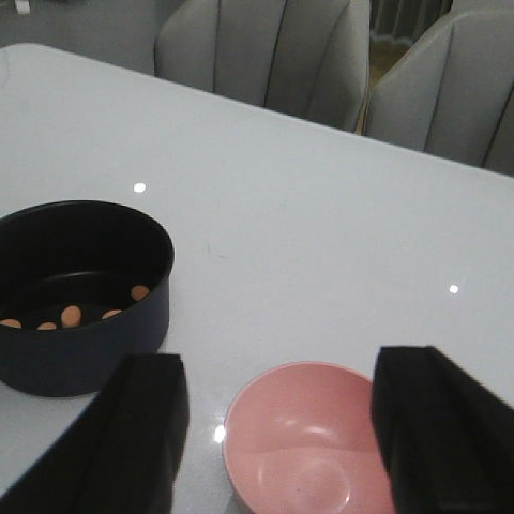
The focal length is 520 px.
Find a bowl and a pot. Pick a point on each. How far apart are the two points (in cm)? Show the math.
Bowl: pixel (300, 447), depth ≈ 40.4 cm
Pot: pixel (50, 257), depth ≈ 50.7 cm
Difference in the image plane ≈ 27.5 cm
Depth difference = 50.7 - 40.4 = 10.3 cm
Total distance = √(difference in the image plane² + depth difference²) = √(27.5² + 10.3²) = 29.4 cm
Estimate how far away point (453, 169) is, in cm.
77.4
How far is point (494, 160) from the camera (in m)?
1.052
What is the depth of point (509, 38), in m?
0.981
